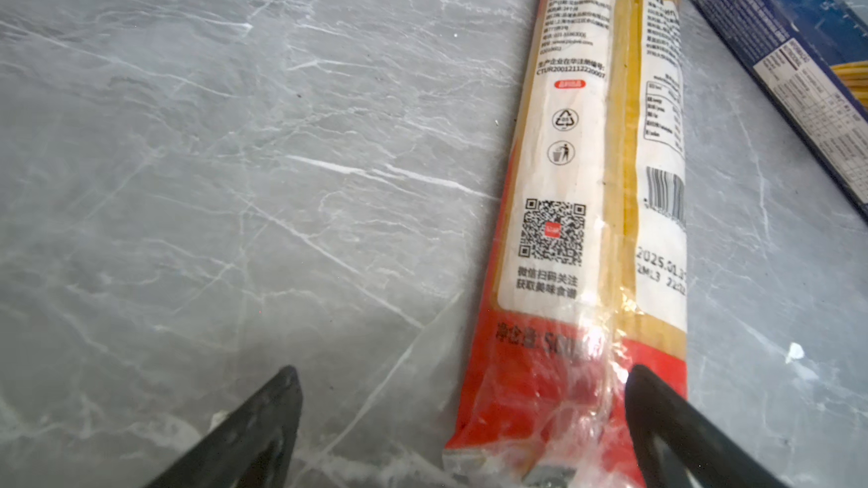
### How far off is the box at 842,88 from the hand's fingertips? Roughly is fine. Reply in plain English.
Measured from the fingertips, the box at 842,88 is 26 centimeters away.

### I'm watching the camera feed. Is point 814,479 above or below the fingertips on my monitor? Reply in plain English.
In the picture, point 814,479 is below the fingertips.

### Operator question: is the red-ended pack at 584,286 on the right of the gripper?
Yes

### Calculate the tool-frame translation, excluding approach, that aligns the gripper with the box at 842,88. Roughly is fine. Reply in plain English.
The sideways and vertical offset from the gripper's axis to the box at 842,88 is 21 centimeters to the right and 5 centimeters up.

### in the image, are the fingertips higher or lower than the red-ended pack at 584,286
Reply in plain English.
The fingertips are lower in the image.

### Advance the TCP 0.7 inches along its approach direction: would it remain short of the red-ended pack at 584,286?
Yes

